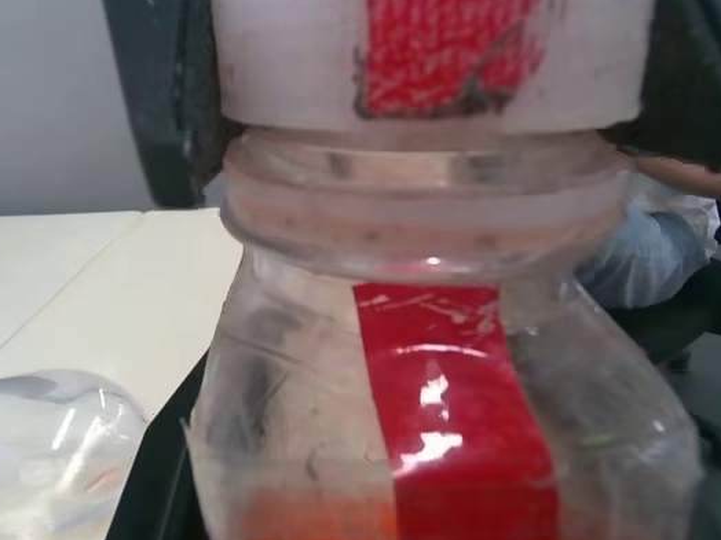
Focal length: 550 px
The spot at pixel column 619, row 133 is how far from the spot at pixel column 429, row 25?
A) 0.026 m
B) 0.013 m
A) 0.026 m
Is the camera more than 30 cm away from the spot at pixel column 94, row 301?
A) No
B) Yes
B) Yes
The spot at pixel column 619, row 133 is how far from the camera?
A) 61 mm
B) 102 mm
A) 61 mm
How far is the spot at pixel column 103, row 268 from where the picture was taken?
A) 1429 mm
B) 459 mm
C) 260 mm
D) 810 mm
B) 459 mm
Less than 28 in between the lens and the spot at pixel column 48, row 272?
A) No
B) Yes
B) Yes
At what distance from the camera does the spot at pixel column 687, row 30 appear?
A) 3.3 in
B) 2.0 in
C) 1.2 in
B) 2.0 in
